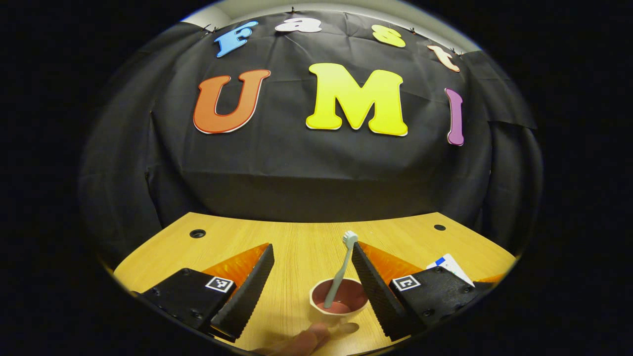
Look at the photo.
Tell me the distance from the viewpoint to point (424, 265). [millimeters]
about 252 mm

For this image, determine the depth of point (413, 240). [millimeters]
about 368 mm

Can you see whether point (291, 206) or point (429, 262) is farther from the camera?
point (291, 206)

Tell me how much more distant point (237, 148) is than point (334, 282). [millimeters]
about 259 mm

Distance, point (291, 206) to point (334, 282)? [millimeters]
about 324 mm

